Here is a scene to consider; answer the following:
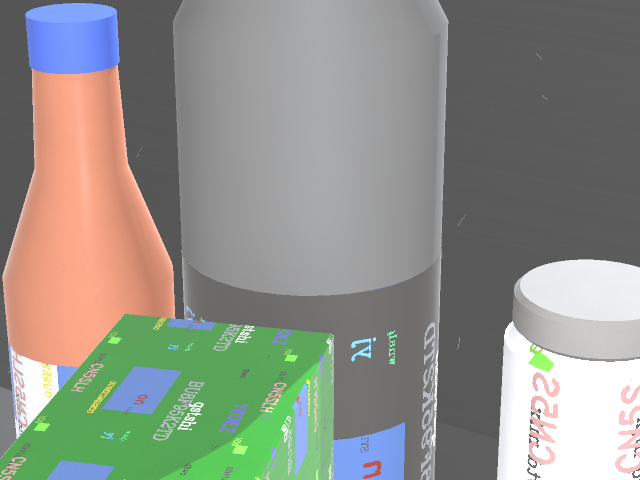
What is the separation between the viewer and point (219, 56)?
42.8 centimetres

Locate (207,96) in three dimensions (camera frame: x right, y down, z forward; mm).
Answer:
(-34, -44, 437)

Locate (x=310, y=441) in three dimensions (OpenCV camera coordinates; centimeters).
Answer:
(-0.3, 5.5, 39.2)

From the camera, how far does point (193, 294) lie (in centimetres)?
47.2

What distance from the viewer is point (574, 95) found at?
2.797ft

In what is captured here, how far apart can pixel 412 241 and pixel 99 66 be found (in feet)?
0.388

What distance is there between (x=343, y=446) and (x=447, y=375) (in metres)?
0.506

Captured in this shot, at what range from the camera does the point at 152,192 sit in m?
1.061

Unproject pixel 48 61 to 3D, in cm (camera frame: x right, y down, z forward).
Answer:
(-8.9, -5.8, 46.8)

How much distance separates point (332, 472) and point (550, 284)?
122 millimetres

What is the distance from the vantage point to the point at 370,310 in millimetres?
453

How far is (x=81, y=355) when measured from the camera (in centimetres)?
48.9

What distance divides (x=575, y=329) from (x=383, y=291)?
0.232 ft

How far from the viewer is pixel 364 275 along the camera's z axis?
448mm

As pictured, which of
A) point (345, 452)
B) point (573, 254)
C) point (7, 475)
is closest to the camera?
point (7, 475)

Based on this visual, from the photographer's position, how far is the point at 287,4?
42.0 centimetres

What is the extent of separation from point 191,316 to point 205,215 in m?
0.042

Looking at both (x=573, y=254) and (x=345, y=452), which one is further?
(x=573, y=254)

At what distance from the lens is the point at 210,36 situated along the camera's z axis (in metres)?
0.430

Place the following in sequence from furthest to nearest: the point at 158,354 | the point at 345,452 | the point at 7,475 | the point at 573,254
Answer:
the point at 573,254 → the point at 345,452 → the point at 158,354 → the point at 7,475

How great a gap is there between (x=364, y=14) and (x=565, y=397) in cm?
15.2

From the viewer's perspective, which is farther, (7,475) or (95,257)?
(95,257)

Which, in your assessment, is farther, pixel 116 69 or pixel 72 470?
pixel 116 69
